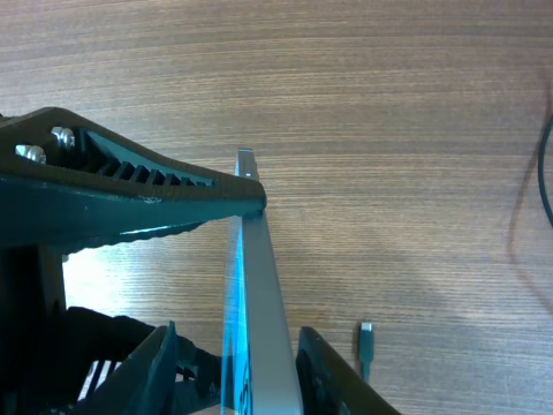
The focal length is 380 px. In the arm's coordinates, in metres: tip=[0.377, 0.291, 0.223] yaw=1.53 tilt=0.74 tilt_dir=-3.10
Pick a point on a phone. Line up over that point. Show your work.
Phone: at (257, 311)
Spot straight below the gripper: (258, 330)
Offset right in the image ≈ 0.006 m
Offset up in the image ≈ 0.007 m
Image right, in the arm's axes = (cos(yaw), sin(yaw)) = (cos(1.53), sin(1.53)) = (0.041, 0.999)
Image up, in the arm's axes = (-sin(yaw), cos(yaw)) = (-0.999, 0.041)
Move = offset right · image right + offset up · image up = 0.006 · (0.041, 0.999) + 0.007 · (-0.999, 0.041) = (-0.007, 0.006) m
Target = tip + move = (0.377, 0.291) + (-0.007, 0.006) = (0.370, 0.297) m
Distance to move = √((-0.007)² + 0.006²) = 0.009 m
Lined up before moving (within 0.02 m)? 0.009 < 0.02, so yes
